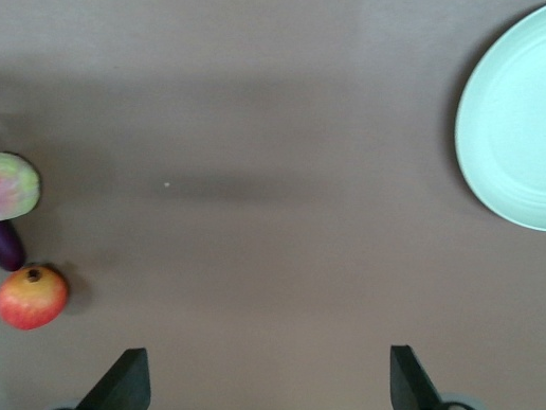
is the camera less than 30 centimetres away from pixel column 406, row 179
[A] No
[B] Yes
A

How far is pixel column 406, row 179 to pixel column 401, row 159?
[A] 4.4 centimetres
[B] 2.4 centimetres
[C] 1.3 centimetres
B

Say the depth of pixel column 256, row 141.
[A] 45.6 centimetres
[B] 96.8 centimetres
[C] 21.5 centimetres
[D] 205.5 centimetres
A

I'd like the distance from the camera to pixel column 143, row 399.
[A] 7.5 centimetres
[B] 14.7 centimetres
B

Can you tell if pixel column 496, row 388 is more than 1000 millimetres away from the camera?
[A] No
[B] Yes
A

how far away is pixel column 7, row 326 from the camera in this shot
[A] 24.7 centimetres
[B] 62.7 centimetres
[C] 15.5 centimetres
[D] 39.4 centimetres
B

